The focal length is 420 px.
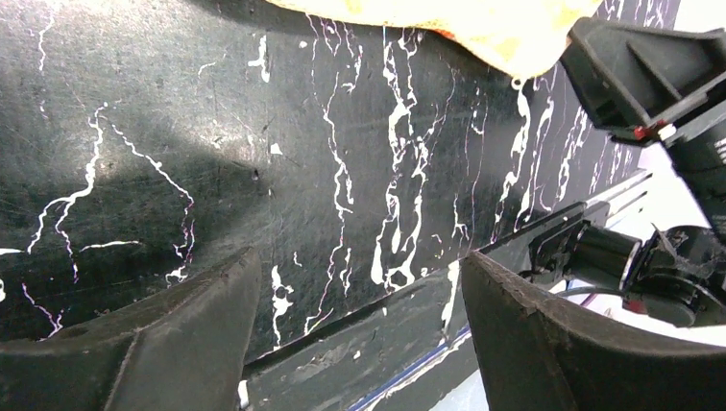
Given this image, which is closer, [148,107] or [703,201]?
[148,107]

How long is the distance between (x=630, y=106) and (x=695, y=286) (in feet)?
0.638

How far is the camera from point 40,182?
0.389ft

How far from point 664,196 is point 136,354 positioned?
2.514 ft

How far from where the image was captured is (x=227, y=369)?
11.6 centimetres

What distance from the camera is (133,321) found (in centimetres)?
8.3

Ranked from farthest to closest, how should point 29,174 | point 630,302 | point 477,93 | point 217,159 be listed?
point 630,302, point 477,93, point 217,159, point 29,174

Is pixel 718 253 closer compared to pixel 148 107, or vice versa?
pixel 148 107

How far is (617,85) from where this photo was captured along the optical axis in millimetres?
257

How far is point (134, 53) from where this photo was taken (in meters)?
0.126

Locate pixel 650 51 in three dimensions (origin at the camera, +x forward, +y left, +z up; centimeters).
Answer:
(25.3, -17.7, 9.5)

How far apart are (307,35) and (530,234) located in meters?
0.291

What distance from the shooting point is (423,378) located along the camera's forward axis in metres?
0.310

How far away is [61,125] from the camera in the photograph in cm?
11.8

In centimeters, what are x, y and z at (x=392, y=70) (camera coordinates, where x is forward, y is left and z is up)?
(20.3, -1.4, 6.6)

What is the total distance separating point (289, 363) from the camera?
0.210 m

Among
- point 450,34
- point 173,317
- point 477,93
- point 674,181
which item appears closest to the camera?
point 173,317

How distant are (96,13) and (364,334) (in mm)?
200

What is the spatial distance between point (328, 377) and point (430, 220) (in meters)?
0.111

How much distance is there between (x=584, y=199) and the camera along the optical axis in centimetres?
46.3

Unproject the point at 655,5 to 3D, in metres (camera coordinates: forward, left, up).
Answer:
(0.451, -0.322, 0.221)

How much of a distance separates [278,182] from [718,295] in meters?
0.378

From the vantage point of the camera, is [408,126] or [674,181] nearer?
[408,126]
